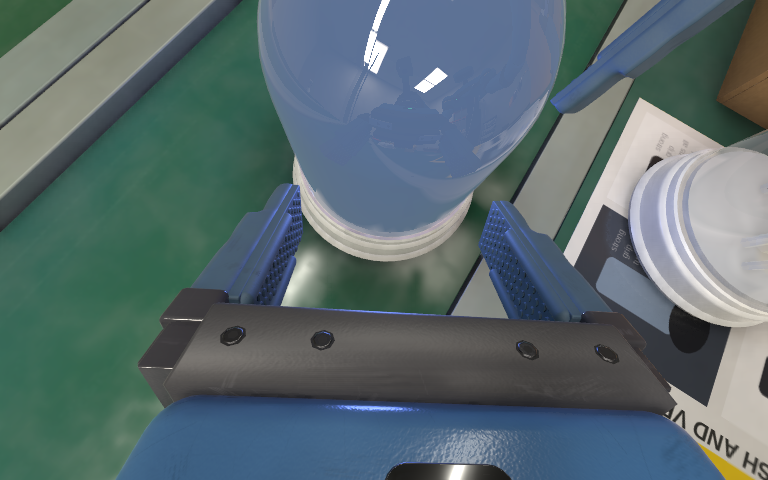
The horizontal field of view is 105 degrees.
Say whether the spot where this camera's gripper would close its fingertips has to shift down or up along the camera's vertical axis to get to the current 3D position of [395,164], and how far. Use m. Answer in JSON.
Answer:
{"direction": "up", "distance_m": 0.018}

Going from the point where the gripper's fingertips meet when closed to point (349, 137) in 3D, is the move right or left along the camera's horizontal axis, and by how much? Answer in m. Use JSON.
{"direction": "left", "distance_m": 0.019}

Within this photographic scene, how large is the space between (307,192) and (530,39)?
170 millimetres

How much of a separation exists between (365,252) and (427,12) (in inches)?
7.02

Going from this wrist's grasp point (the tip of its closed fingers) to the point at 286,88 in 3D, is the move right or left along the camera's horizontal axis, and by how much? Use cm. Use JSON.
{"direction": "left", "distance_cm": 4.3}

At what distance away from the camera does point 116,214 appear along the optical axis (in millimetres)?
245

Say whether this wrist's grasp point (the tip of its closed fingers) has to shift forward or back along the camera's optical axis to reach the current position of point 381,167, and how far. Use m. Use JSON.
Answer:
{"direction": "back", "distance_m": 0.033}

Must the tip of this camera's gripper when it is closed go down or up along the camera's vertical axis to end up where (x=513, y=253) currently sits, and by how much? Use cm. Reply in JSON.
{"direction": "down", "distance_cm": 1.8}

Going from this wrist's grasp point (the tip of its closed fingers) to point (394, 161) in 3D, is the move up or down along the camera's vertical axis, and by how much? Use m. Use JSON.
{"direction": "up", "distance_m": 0.019}

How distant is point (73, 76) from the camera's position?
9.90 inches

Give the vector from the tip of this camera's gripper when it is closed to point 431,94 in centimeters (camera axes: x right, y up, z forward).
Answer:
(1.0, 3.6, -5.6)

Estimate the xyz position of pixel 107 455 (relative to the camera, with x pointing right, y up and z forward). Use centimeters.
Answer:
(-19.5, -15.2, 20.8)

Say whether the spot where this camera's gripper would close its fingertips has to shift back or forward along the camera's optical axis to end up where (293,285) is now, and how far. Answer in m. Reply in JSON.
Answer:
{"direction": "forward", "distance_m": 0.091}

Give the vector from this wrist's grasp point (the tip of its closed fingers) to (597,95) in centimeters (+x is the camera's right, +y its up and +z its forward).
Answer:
(11.1, 6.7, 0.8)

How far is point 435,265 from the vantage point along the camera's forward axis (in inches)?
10.15

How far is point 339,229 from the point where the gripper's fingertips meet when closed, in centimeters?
8.4

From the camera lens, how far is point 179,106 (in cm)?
27.2

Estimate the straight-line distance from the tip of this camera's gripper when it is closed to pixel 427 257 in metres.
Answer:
0.11

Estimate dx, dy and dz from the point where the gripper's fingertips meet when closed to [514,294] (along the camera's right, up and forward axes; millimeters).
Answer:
(48, -34, -32)

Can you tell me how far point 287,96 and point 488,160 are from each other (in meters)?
0.09
